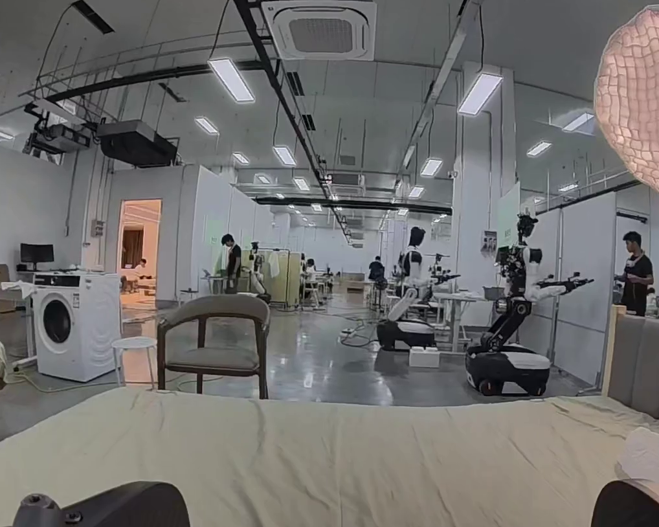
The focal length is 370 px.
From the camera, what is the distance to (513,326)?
2787 mm

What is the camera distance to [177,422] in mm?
976

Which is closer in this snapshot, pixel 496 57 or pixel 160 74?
pixel 160 74

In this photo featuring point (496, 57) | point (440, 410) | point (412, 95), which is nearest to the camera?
point (440, 410)

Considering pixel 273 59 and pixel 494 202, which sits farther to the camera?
pixel 494 202

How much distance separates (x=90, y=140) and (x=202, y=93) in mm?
2665

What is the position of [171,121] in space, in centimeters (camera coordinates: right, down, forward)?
(-358.7, -318.4, 747.3)

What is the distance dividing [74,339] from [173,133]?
6.43 m

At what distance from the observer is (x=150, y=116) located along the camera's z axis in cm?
705.5

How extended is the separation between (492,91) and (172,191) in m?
6.39

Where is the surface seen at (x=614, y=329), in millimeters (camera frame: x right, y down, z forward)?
(1138, 243, 1155)

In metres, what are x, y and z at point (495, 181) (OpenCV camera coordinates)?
(3.006, -1.583, 6.223)

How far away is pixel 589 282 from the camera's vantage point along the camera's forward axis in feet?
9.05

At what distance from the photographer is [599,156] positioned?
719.6 centimetres

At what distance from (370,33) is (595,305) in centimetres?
336.2

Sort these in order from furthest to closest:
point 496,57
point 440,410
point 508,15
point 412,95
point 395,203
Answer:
1. point 395,203
2. point 412,95
3. point 496,57
4. point 508,15
5. point 440,410

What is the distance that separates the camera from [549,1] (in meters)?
3.82

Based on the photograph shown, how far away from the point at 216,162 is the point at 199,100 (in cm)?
154.8

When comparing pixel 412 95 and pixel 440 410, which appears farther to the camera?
pixel 412 95

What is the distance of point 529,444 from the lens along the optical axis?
824 millimetres

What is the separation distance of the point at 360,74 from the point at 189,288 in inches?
218.01

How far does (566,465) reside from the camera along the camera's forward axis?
0.68 meters

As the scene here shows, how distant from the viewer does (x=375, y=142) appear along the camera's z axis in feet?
28.36
